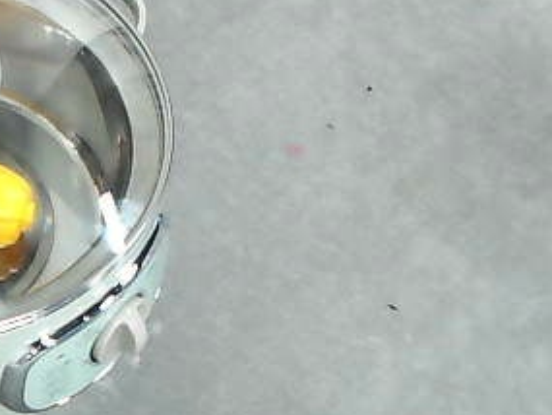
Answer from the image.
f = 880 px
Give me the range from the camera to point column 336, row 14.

71.6 cm

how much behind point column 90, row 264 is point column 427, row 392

16.1 cm

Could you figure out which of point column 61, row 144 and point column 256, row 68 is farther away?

point column 256, row 68

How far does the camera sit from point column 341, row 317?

56.3 cm

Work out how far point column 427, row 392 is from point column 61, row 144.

26.8 cm

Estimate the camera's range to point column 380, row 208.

62.0 cm

